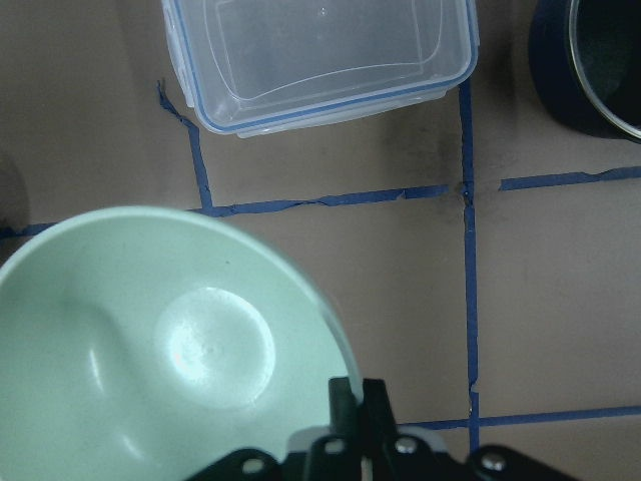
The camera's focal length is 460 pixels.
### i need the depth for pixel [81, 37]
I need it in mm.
398

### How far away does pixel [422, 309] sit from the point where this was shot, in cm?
44.4

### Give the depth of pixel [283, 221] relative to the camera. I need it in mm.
429

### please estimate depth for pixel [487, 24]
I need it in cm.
38.6

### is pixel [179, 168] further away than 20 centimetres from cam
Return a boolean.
true

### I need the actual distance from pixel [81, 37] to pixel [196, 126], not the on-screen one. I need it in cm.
12.2

